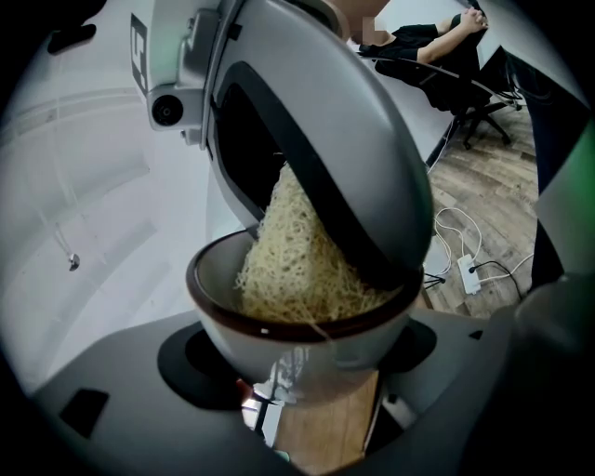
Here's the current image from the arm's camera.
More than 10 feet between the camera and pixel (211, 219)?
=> No
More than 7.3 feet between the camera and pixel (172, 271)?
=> Yes
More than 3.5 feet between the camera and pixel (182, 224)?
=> Yes
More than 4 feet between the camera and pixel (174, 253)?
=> Yes
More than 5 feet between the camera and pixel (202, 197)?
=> Yes
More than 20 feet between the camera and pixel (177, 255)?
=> No
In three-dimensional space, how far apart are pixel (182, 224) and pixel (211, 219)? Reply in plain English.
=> The 3D distance between pixel (182, 224) and pixel (211, 219) comes to 2.1 feet.
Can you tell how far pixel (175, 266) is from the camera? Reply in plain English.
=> In camera coordinates, pixel (175, 266) has a depth of 10.3 feet.
